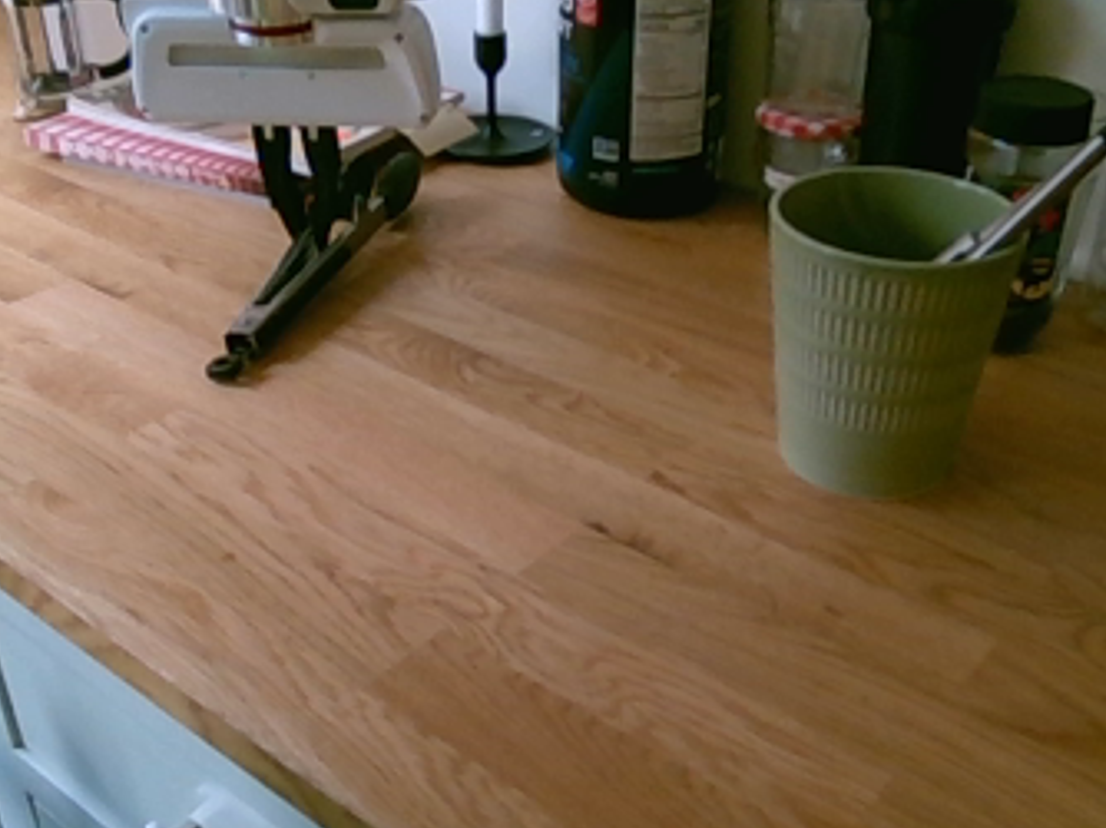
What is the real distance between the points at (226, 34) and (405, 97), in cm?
11.8
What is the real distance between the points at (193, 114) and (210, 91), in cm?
2.1
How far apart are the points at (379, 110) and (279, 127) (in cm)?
7.2
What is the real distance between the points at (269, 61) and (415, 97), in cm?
9.6
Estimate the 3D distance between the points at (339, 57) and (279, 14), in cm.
5.0
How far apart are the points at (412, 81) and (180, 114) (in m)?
0.16
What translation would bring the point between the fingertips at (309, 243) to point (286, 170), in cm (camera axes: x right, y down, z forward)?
-0.8, -4.3, -4.2
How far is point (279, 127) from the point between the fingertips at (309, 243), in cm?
9.1
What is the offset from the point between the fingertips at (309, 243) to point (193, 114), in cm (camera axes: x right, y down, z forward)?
-6.4, -7.6, -6.4
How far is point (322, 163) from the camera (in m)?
0.87
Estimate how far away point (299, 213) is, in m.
0.90
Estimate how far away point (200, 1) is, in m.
0.82
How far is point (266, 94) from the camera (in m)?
0.83
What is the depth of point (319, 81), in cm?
82.6
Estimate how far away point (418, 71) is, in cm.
81.1
